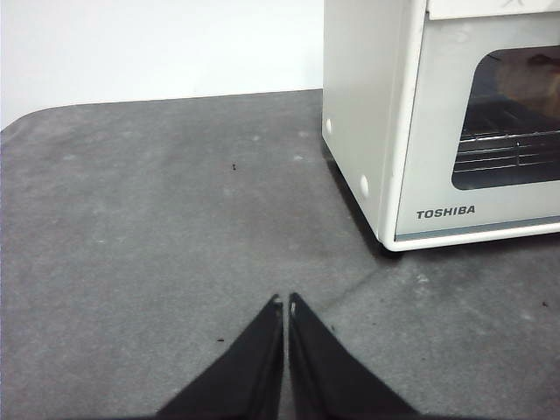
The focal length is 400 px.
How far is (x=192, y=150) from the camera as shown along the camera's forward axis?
500 millimetres

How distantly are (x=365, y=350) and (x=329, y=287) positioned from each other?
0.189ft

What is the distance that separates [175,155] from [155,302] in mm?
251

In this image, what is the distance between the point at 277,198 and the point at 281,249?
0.083 m

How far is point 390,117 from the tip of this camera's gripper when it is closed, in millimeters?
144

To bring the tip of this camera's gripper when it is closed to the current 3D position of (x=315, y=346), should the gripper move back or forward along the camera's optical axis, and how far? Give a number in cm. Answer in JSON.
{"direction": "back", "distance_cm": 4.7}

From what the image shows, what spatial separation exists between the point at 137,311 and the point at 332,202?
200mm

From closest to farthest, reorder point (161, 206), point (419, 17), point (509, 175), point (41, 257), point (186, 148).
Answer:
point (419, 17), point (509, 175), point (41, 257), point (161, 206), point (186, 148)

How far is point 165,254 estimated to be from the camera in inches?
12.97

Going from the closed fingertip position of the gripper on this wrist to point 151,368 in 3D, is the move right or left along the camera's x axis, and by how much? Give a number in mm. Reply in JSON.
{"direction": "left", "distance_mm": 81}

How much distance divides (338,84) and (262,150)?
0.165 meters

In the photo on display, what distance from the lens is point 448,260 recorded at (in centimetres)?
31.0

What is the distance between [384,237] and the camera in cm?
27.7

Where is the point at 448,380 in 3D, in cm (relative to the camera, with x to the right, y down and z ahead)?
(9.1, 9.6, 22.5)

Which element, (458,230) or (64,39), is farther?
(64,39)

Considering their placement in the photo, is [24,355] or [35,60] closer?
[24,355]

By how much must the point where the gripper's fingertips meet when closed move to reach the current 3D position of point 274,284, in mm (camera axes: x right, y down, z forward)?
(-9, 28, 161)

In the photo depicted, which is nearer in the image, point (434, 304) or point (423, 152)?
point (423, 152)

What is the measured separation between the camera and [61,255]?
0.332m

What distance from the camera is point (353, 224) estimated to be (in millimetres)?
355

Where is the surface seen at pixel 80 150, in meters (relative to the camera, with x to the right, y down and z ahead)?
(-0.265, -0.078, 0.514)

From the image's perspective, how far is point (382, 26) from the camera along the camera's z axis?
0.761ft

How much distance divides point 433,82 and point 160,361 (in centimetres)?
22.6

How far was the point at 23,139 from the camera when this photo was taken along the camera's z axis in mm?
551

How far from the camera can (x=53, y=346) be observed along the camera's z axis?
0.255 metres

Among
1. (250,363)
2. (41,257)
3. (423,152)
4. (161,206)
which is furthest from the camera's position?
(161,206)

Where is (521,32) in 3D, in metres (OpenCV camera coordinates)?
(0.122, -0.093, 0.208)
